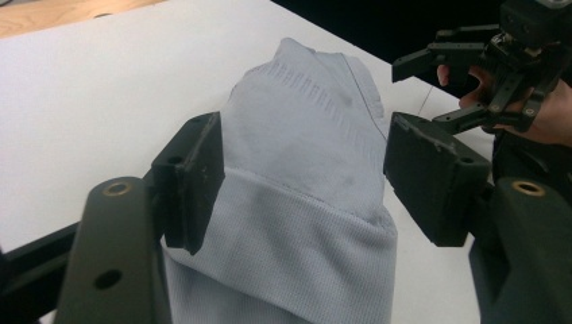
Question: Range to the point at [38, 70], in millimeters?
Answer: 275 millimeters

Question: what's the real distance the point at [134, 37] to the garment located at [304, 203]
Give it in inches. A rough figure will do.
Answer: 13 inches

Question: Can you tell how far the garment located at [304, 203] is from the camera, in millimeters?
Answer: 147 millimeters

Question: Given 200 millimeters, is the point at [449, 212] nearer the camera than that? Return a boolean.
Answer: True

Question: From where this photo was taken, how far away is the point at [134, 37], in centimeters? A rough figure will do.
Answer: 35 centimeters

